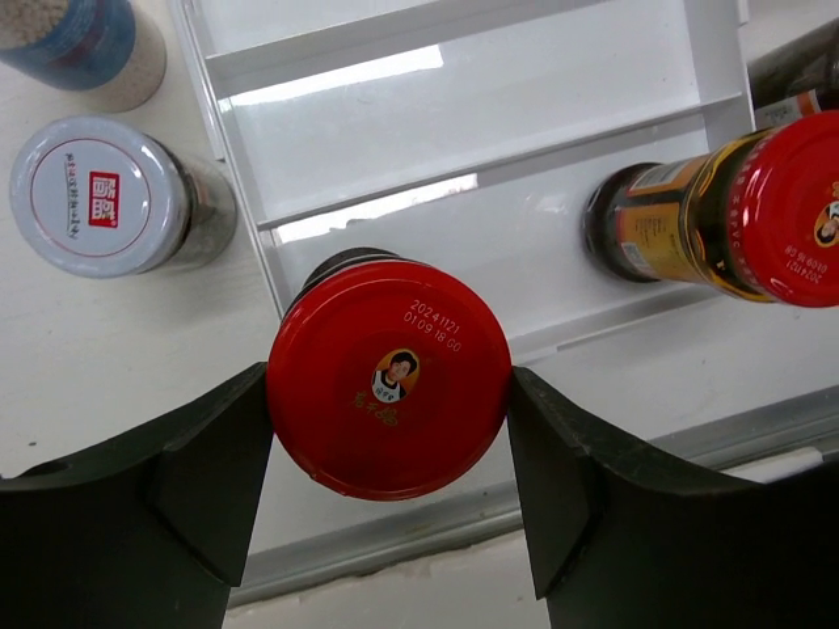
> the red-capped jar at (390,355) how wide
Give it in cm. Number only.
6.3
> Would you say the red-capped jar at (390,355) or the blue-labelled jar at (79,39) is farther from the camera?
blue-labelled jar
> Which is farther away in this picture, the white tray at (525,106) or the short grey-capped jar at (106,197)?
white tray
